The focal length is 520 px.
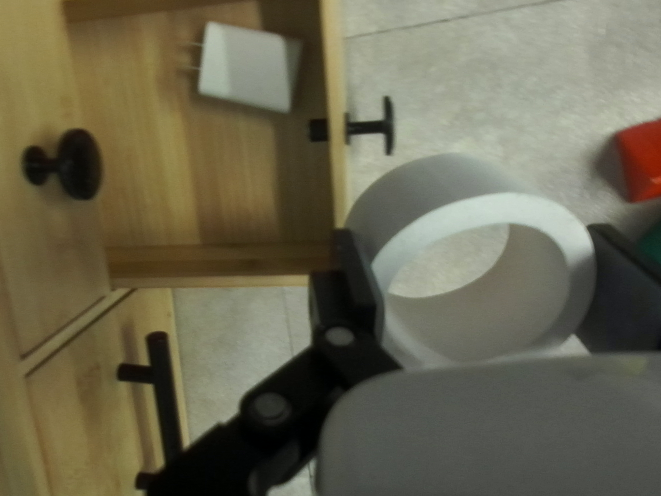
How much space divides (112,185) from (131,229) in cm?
3.1

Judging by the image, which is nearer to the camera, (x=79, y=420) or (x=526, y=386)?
(x=526, y=386)

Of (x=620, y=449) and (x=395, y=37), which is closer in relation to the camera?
(x=620, y=449)

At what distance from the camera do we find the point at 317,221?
1.051 feet

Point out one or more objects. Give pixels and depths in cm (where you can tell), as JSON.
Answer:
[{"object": "white plug adapter", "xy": [251, 68], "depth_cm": 27.6}, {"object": "white ring", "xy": [439, 178]}, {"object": "open drawer", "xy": [207, 178], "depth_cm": 31.8}]

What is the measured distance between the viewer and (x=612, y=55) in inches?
11.62

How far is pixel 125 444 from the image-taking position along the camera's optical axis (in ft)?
0.962

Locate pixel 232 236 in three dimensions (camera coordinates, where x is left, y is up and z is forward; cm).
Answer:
(6.3, 0.8, 32.9)

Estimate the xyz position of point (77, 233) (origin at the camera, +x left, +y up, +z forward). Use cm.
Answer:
(12.4, 0.7, 24.4)

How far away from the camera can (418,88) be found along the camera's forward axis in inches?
12.19

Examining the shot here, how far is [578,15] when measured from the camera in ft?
0.954

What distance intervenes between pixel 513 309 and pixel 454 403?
3.84 inches

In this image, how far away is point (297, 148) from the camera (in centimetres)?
30.8

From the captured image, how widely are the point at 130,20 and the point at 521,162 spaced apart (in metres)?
0.242

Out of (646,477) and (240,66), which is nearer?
(646,477)

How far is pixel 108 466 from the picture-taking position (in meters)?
0.275

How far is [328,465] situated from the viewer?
0.072 meters
